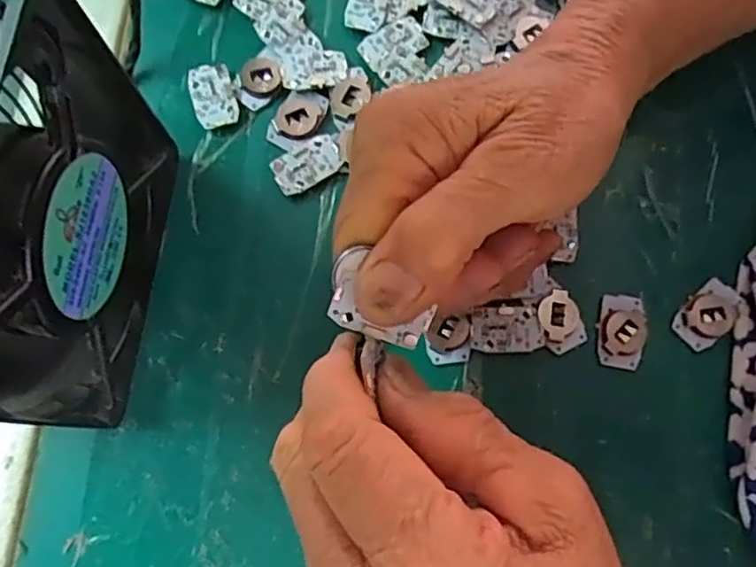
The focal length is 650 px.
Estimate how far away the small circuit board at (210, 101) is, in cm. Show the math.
Endpoints: (204, 64), (222, 126)
Physical span ≈ 2.8 cm
Apparent span = √((222 − 204)² + (126 − 64)²) = 65 px
Distance from the camera = focal length × physical span ÷ apparent span = 650 × 2.8 ÷ 65 = 28.0 cm
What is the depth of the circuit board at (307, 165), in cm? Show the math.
Endpoints: (275, 182), (338, 145)
Physical span ≈ 3.1 cm
Apparent span = √((338 − 275)² + (182 − 145)²) = 73 px
Distance from the camera = focal length × physical span ÷ apparent span = 650 × 3.1 ÷ 73 = 27.6 cm
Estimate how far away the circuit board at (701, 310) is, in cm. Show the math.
Endpoints: (683, 341), (734, 289)
Physical span ≈ 3.0 cm
Apparent span = √((734 − 683)² + (341 − 289)²) = 73 px
Distance from the camera = focal length × physical span ÷ apparent span = 650 × 3.0 ÷ 73 = 26.7 cm
